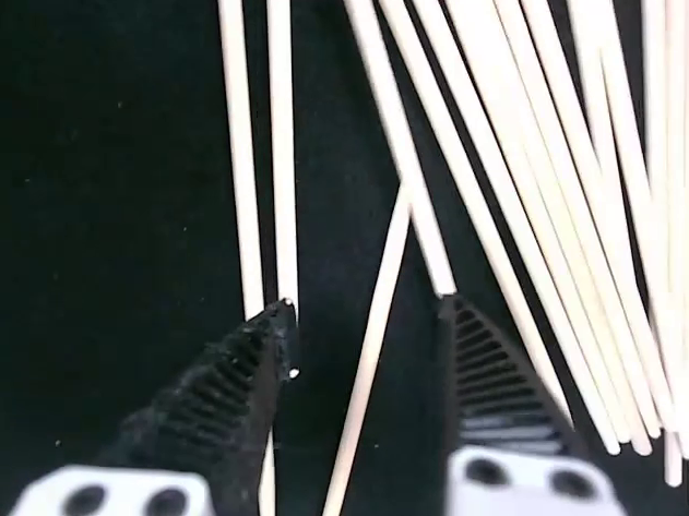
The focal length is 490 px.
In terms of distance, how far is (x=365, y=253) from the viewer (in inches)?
5.81

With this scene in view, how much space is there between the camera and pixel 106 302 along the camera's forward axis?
0.464 ft

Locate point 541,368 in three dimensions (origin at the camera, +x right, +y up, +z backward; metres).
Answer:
(0.065, -0.036, -0.166)

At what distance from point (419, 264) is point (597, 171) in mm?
58

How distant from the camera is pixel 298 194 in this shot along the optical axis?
140 mm

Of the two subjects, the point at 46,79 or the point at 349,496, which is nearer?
the point at 46,79

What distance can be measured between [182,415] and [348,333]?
0.07 metres

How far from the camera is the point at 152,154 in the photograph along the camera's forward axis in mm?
131

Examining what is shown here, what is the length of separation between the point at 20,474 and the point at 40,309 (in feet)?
0.19

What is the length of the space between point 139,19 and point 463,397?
115 millimetres

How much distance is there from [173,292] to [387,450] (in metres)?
0.09

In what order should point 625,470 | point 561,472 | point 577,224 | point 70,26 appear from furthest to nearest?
point 625,470 > point 577,224 > point 70,26 > point 561,472

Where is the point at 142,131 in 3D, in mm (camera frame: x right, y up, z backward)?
(-53, 33, -129)

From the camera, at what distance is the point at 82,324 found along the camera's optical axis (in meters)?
0.14

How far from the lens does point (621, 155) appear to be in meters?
0.15

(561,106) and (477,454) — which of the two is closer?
(477,454)

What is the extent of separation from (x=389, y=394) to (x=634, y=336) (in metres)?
0.08

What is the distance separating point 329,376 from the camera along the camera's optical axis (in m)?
0.16

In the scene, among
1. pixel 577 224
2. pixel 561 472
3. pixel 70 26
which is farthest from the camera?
pixel 577 224

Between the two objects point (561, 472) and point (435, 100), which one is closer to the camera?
point (561, 472)

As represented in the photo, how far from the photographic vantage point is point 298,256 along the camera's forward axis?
0.15 meters

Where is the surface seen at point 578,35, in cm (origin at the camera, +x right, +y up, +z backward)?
(6.3, 6.0, -13.4)

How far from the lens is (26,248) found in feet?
0.44
